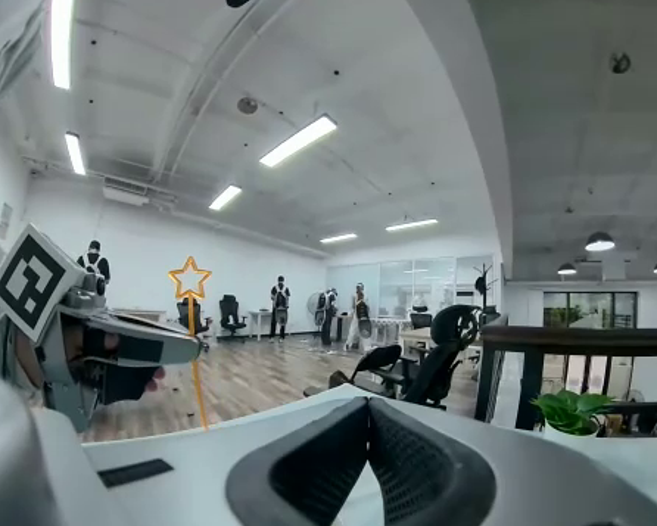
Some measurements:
what is distance between the spot at pixel column 567, row 392 and the spot at pixel column 326, row 106
Use feet. Answer: 11.3 ft
Which sits closer to the camera, the spot at pixel column 326, row 106 or the spot at pixel column 567, row 392, in this frame? Answer: the spot at pixel column 567, row 392
How far does the spot at pixel column 289, row 148 sit from the spot at pixel column 508, row 257, in feet? Answer: 14.1 ft
What's the distance to the spot at pixel column 240, row 323 from the camera position, in feet? Answer: 17.0 ft
Which has the larger depth value, the spot at pixel column 230, row 357 or the spot at pixel column 201, row 264? Answer: the spot at pixel column 201, row 264
How far into the scene is the spot at pixel column 289, row 148, counting from the camera, in feet? Answer: 8.1 ft
Is the spot at pixel column 508, row 257 less than 22 ft from the camera? Answer: yes
